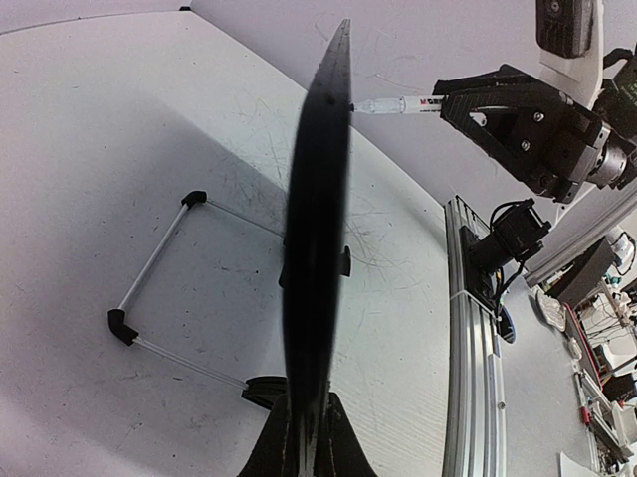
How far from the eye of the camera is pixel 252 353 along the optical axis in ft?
0.788

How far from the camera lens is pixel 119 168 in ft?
0.884

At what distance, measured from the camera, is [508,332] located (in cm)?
49.3

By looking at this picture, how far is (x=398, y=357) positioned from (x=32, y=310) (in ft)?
1.075

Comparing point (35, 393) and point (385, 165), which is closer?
point (35, 393)

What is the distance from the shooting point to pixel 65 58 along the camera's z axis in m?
0.306

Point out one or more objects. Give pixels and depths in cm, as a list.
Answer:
- marker (399,104): 18.0 cm
- whiteboard (394,308): 37.9 cm

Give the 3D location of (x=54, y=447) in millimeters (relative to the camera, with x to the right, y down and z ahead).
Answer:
(-140, 118, 122)

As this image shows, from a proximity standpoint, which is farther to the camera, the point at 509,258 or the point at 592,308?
the point at 592,308

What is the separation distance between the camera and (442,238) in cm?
59.0

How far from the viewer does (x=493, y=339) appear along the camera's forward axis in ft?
1.467

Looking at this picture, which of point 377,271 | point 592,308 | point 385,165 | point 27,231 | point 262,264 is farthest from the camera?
point 592,308

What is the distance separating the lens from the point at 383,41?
23.32 inches

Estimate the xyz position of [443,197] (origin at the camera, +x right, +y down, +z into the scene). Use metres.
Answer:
(0.300, -0.079, 0.722)

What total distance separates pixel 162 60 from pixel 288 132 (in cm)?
22.4

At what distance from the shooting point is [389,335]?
34.5 centimetres

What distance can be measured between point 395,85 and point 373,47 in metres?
0.092

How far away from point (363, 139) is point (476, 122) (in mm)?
498
